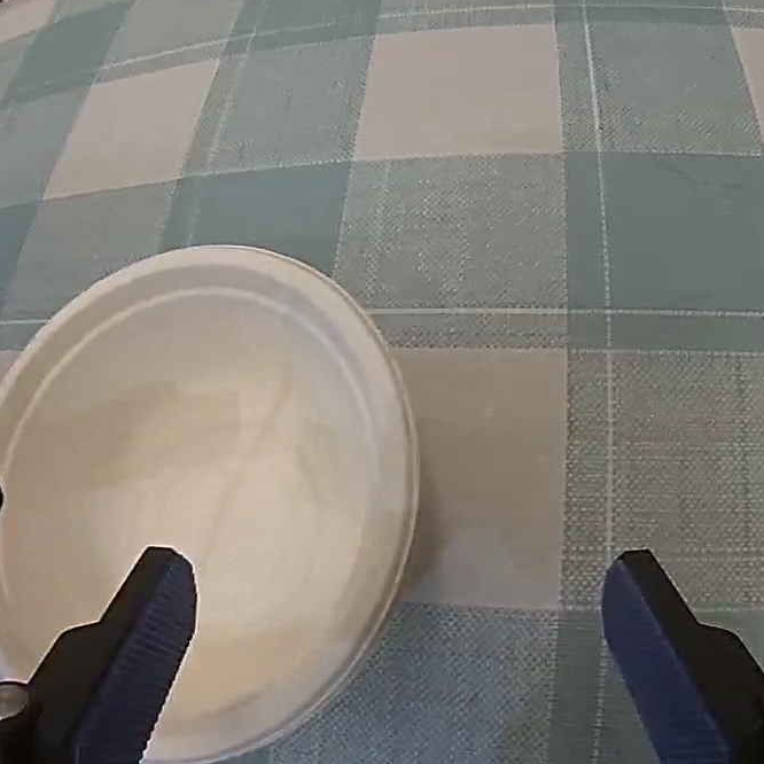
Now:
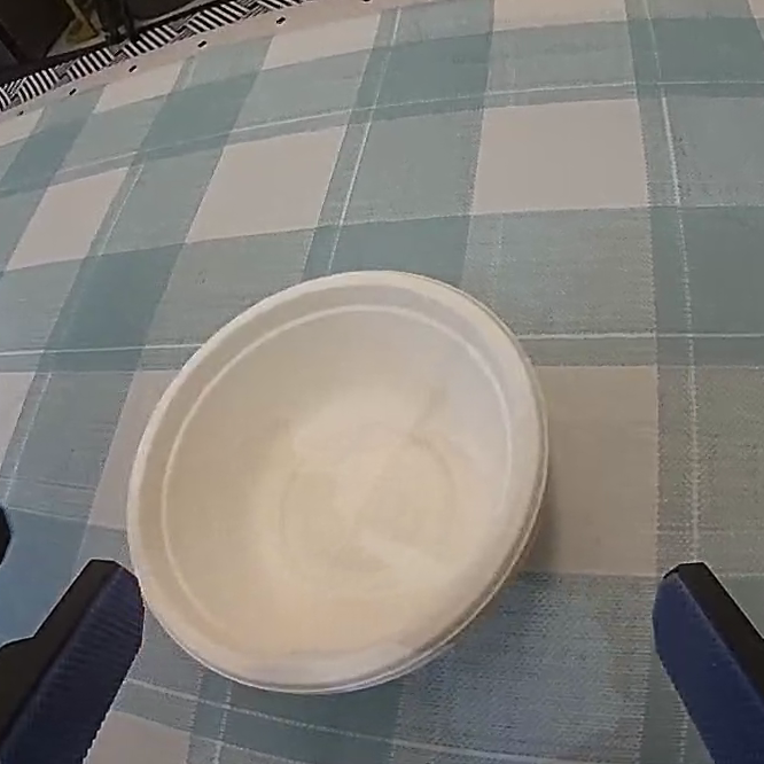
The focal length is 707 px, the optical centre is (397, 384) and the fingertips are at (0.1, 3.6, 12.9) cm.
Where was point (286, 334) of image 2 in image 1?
[127, 321]
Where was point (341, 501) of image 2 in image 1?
[188, 524]
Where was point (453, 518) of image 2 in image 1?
[314, 546]
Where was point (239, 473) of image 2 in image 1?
[77, 487]
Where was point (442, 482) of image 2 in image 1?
[300, 504]
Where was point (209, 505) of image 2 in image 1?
[46, 522]
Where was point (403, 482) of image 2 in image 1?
[256, 503]
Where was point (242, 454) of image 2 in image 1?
[83, 463]
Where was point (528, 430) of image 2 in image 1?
[393, 456]
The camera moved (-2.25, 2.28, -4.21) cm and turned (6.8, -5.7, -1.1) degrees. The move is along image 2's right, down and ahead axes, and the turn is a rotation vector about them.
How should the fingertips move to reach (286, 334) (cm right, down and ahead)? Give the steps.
Same point in image 1: (127, 321)
Lens distortion: too large to triangulate
Depth by eye ≈ 26.0 cm
Right of the camera = (x − centre x) × depth / focal length = (286 − 397) × 26.0 / 707 = -4.1 cm
Down from the camera = (y − centre y) × depth / focal length = (334 − 384) × 26.0 / 707 = -1.8 cm
From the fingertips = (right, down, depth) − fingertips = (-4.1, -1.8, 26.0) − (0.1, 3.6, 12.9) = (-4.2, -5.4, 13.1) cm
Between the fingers? no
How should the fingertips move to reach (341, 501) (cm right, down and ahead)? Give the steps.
Same point in image 1: (188, 524)
Lens distortion: small
Corrected for the turn = (188, 524) rotated by (-6.8, 5.7, 1.1) degrees = (254, 606)
Shift in y = 606 − 501 = 105 px
Pixels from centre = 606 − 384 = 222 px
Depth = (focal length × move down − pixels from centre × move ahead) / shift = (707 × 2.28 − 222 × (-4.21)) / 105 = (1611.96 − (-934.62)) / 105 = 2546.58 / 105 = 24.3 cm
Right of the camera = (x − centre x) × depth / focal length = (341 − 397) × 24.3 / 707 = -1.9 cm
Down from the camera = (y − centre y) × depth / focal length = (501 − 384) × 24.3 / 707 = 4.0 cm
From the fingertips = (right, down, depth) − fingertips = (-1.9, 4.0, 24.3) − (0.1, 3.6, 12.9) = (-2.0, 0.4, 11.4) cm
Between the fingers? no
